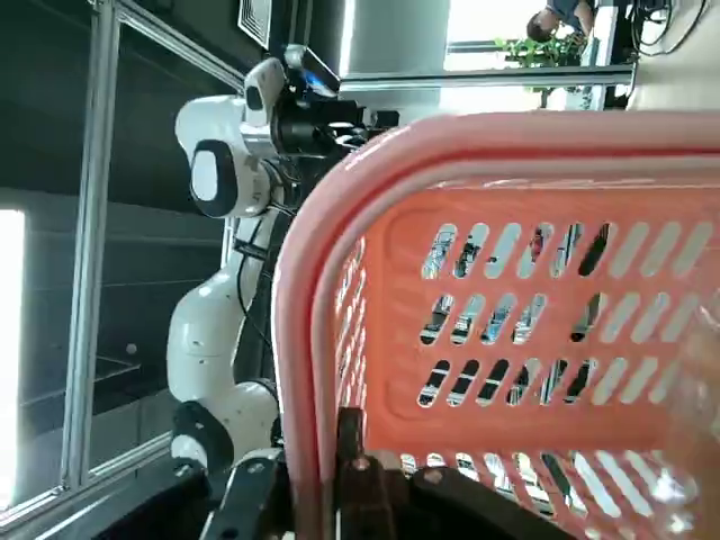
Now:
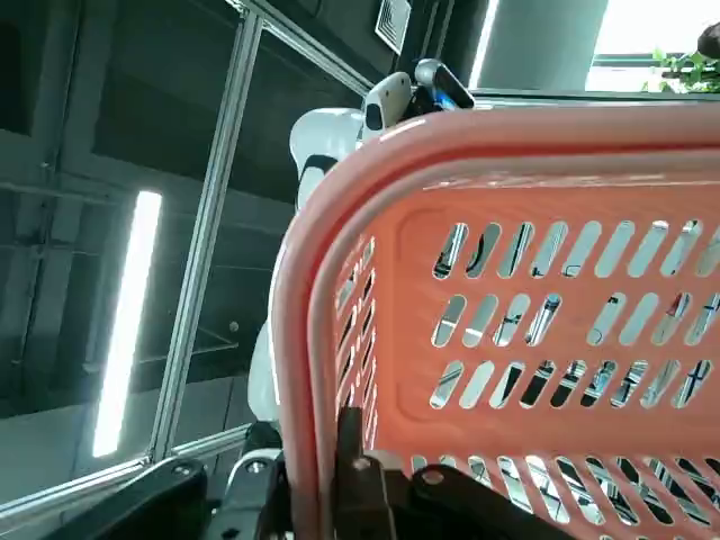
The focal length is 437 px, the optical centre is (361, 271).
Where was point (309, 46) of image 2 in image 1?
[172, 38]
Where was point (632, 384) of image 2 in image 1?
hidden
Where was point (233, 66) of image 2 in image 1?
[95, 62]
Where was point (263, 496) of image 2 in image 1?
on the gripper
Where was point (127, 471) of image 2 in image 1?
[41, 504]
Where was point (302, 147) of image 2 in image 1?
[189, 134]
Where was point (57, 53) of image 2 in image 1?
out of view
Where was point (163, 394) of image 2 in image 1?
[69, 416]
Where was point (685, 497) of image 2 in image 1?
hidden
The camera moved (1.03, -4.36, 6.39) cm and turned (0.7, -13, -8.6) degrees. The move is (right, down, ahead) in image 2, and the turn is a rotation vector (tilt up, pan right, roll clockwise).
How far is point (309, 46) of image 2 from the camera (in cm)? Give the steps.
Match in image 1: (172, 38)
Lens distortion: small
Without the rotation = (172, 38) rotated by (-0.7, 13, 8.6) degrees = (315, 41)
Disparity in x = 315 - 309 = 6 px, too small to triangulate
Estimated depth ≈ 114.4 cm
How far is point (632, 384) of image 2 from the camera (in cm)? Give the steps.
Match in image 1: hidden, so can't triangulate
Estimated depth ≈ 27.3 cm
